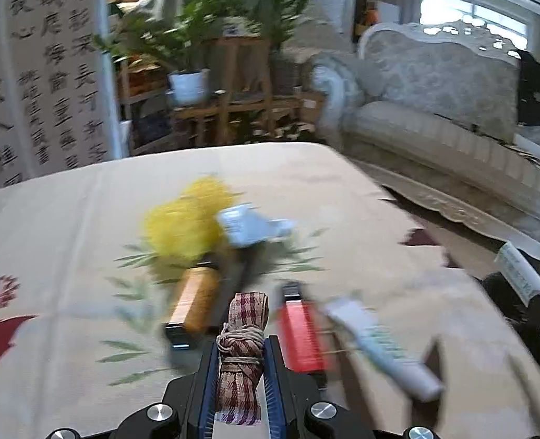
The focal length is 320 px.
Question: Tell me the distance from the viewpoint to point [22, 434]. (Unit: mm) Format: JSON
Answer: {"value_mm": 105}

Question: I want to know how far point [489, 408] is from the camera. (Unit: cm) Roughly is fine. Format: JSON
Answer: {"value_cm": 14}

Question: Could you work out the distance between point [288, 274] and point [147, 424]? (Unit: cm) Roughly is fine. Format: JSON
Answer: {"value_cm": 18}

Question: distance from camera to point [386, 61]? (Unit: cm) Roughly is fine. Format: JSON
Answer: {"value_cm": 188}

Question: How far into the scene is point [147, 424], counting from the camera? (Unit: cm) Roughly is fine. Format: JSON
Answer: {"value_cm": 6}

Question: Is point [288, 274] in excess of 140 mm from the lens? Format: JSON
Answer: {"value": true}

